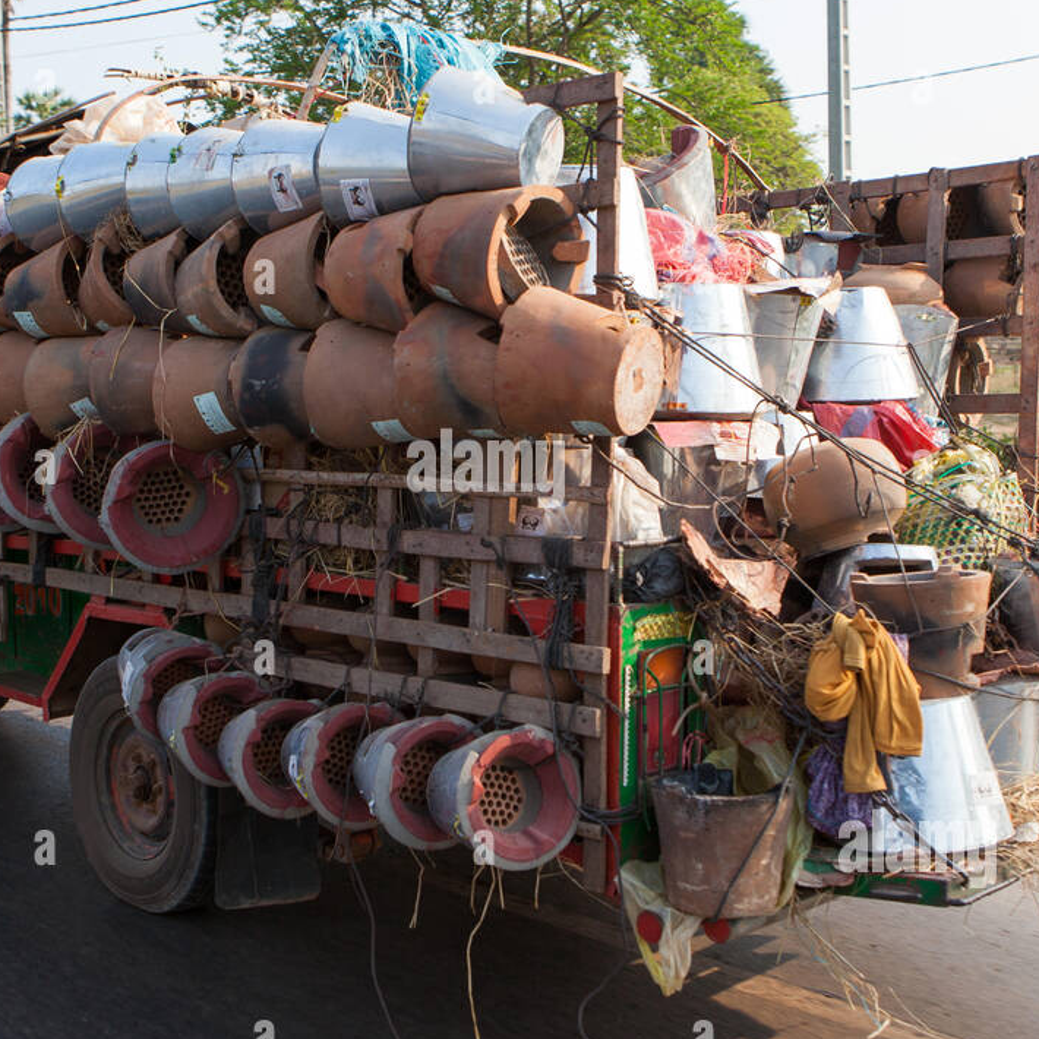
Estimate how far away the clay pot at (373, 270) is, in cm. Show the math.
Edge pixels: (392, 213), (392, 333)
Physical size ≈ 31.1 cm
Size in the image = 333 − 213 = 120 px
Focal length ≈ 1360 px
Distance from the camera = focal length × physical size / size in the image = 1360 × 31.1 / 120 = 352.5 cm
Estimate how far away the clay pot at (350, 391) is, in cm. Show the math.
Edge pixels: (345, 319), (345, 449)
Physical size ≈ 34.9 cm
Size in the image = 449 − 319 = 130 px
Distance from the camera = focal length × physical size / size in the image = 1360 × 34.9 / 130 = 365.1 cm
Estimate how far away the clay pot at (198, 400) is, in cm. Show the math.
Edge pixels: (198, 336), (198, 451)
Physical size ≈ 35.0 cm
Size in the image = 451 − 336 = 115 px
Distance from the camera = focal length × physical size / size in the image = 1360 × 35.0 / 115 = 413.9 cm
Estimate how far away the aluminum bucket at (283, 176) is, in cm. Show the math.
Edge pixels: (274, 119), (274, 230)
Physical size ≈ 32.1 cm
Size in the image = 230 − 119 = 111 px
Distance from the camera = focal length × physical size / size in the image = 1360 × 32.1 / 111 = 393.3 cm
